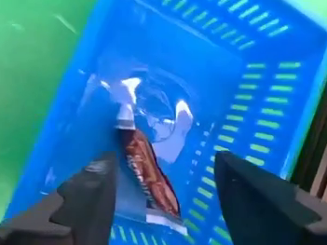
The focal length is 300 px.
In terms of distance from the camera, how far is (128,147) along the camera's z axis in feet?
0.550

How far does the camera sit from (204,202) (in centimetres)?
18.7

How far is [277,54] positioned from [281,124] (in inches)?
1.71

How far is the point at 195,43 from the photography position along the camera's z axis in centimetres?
18.7

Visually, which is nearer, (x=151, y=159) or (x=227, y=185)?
(x=227, y=185)

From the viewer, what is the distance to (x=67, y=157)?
16.5 centimetres

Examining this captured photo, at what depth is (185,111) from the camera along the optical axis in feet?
0.618

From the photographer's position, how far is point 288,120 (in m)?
0.163

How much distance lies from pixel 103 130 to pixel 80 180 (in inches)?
3.72

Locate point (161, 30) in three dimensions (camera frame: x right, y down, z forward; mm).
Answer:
(-1, -55, 178)

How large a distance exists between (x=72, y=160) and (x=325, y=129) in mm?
179

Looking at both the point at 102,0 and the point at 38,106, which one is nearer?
the point at 102,0

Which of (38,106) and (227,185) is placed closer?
(227,185)

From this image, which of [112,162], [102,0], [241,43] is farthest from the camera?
[241,43]

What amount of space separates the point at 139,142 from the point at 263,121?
0.072 metres

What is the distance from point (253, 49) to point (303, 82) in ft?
0.124

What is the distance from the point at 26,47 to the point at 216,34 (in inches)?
4.31

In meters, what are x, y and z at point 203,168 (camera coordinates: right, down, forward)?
(0.025, 0.029, 0.193)

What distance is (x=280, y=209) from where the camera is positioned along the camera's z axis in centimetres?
6.9

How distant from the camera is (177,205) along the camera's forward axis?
17.5 centimetres

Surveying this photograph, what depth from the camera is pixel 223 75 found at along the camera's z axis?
19.5 cm

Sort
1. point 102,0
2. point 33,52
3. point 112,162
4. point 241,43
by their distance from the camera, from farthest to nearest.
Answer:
point 241,43
point 33,52
point 102,0
point 112,162

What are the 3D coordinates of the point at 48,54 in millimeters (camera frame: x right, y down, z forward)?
(-63, -37, 161)
